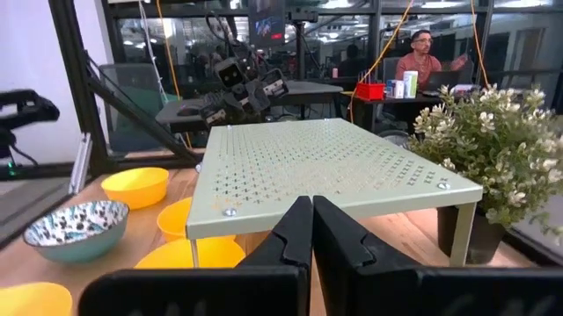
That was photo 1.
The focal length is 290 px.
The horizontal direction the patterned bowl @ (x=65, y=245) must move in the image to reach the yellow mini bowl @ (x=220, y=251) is right.
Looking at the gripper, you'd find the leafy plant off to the right in this shot.
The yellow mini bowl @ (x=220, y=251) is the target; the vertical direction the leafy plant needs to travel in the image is down.
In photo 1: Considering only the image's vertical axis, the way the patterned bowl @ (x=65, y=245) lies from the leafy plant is down.
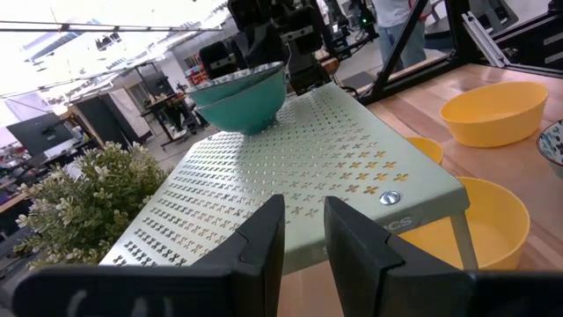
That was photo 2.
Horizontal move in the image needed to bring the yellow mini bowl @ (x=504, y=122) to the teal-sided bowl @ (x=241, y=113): left.
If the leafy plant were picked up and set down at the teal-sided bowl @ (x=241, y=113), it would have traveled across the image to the right.
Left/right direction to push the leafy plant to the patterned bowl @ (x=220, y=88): right.
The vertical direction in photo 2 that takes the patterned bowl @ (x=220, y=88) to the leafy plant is down.
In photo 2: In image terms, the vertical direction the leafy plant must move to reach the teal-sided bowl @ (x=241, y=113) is up.
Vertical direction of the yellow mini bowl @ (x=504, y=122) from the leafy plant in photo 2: up
